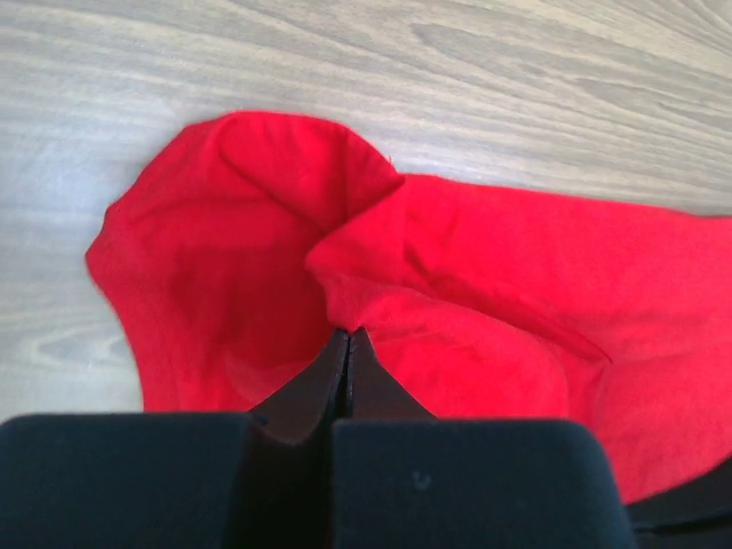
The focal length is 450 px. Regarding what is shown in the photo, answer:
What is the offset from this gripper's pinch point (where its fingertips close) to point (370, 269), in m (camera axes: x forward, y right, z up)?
(0.086, 0.007, 0.024)

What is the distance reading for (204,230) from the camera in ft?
0.687

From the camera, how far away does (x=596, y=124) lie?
28.5 centimetres

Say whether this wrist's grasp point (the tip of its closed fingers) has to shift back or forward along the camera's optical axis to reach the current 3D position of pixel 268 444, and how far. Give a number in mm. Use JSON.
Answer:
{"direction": "back", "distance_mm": 108}

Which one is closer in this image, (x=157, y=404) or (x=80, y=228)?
(x=80, y=228)

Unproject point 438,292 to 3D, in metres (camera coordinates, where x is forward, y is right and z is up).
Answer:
(0.263, 0.041, -0.007)

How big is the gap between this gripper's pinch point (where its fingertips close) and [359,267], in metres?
0.087

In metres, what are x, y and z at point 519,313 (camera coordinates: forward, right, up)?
(0.287, 0.097, -0.022)

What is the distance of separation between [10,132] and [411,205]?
18.0cm

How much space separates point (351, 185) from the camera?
22.3 centimetres

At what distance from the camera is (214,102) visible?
7.98 inches

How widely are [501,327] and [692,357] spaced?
0.668 feet

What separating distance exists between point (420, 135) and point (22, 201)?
0.614 feet

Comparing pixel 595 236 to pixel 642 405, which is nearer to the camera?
pixel 595 236

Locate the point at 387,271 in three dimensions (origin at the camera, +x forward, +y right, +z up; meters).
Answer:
(0.239, 0.010, 0.004)

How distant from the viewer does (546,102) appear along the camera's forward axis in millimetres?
268

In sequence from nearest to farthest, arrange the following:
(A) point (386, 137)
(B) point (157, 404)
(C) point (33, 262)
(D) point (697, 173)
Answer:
(C) point (33, 262), (B) point (157, 404), (A) point (386, 137), (D) point (697, 173)

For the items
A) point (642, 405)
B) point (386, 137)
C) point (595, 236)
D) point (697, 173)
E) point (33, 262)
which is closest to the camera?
point (33, 262)

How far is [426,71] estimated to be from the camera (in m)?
0.237

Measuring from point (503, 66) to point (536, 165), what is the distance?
0.200 feet

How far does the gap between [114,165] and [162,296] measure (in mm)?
61

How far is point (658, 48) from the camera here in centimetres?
29.3

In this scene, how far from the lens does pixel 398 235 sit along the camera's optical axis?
0.237m

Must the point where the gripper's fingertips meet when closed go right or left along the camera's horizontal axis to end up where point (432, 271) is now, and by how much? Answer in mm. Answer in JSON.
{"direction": "right", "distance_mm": 43}

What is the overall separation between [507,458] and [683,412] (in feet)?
1.421

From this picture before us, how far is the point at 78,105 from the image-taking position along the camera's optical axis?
184mm
